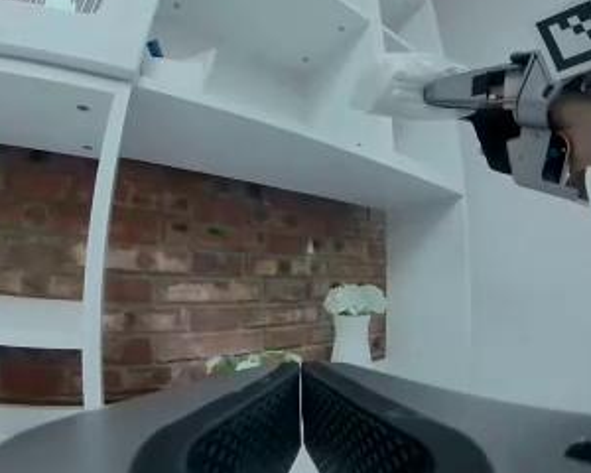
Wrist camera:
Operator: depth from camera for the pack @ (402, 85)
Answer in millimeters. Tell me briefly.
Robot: The pack @ (402, 85) sits 276mm from the camera.
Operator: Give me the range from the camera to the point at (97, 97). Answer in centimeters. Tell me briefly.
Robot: The range from the camera to the point at (97, 97) is 25.1cm.
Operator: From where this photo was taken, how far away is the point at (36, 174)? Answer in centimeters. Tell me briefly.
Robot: The distance from the camera to the point at (36, 174) is 42.2cm.
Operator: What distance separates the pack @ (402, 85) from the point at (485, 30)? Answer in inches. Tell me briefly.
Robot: Between the pack @ (402, 85) and the point at (485, 30), the distance is 41.0in.
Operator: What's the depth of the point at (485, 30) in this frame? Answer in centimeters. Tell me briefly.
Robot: Measured from the camera, the point at (485, 30) is 85.8cm away.
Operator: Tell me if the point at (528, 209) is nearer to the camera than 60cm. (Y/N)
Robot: N
